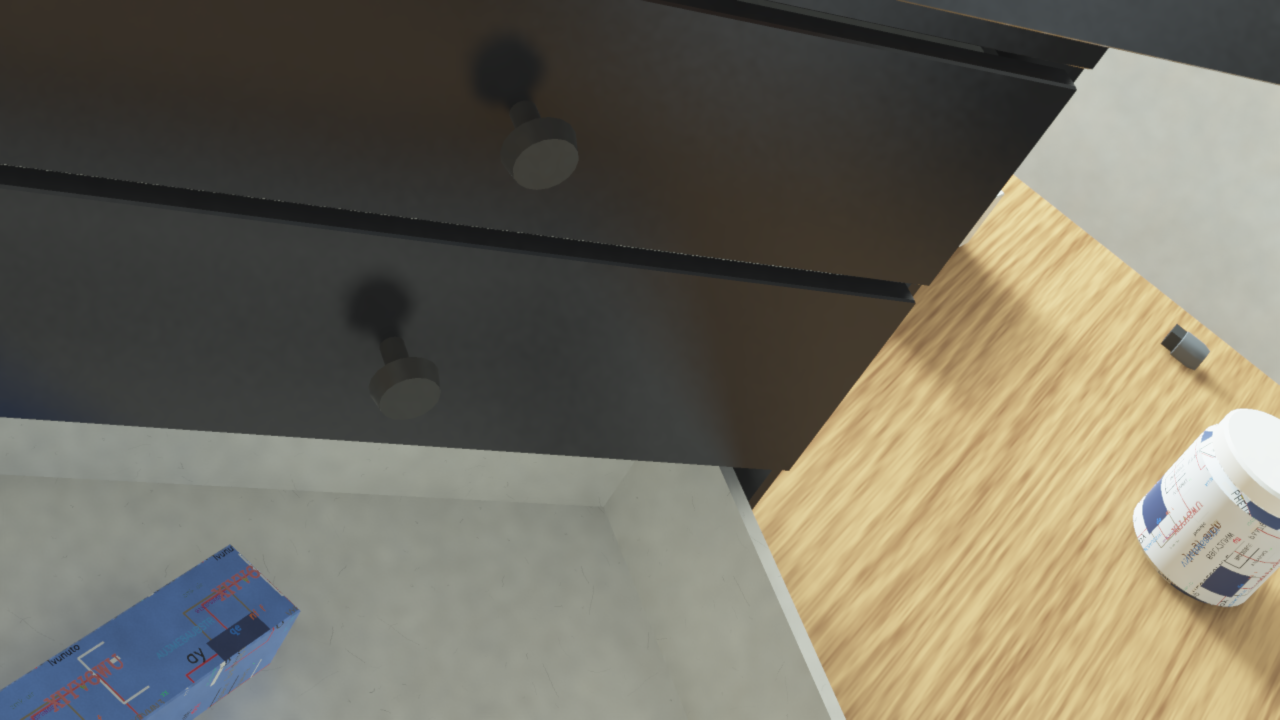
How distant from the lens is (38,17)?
67.1 centimetres

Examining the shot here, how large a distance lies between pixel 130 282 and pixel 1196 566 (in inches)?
29.51

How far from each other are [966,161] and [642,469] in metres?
0.28

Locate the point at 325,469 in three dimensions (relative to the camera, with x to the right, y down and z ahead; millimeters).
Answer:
(-147, 51, 1014)

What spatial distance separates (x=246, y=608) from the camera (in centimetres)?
90.1

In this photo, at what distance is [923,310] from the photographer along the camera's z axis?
140.3 cm

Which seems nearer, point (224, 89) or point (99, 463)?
point (224, 89)

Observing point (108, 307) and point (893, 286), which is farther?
point (893, 286)

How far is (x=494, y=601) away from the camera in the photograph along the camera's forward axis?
102.7 cm

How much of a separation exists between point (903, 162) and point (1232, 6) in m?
0.29

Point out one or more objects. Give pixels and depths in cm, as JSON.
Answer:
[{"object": "plug", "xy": [1185, 347], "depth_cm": 150.0}]

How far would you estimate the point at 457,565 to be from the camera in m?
1.03

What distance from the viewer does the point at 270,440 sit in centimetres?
98.5

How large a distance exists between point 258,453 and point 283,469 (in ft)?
0.06

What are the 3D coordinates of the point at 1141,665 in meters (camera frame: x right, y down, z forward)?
(0.288, 0.175, 1.244)

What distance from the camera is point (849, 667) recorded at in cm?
112.6

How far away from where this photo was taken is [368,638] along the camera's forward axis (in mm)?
975
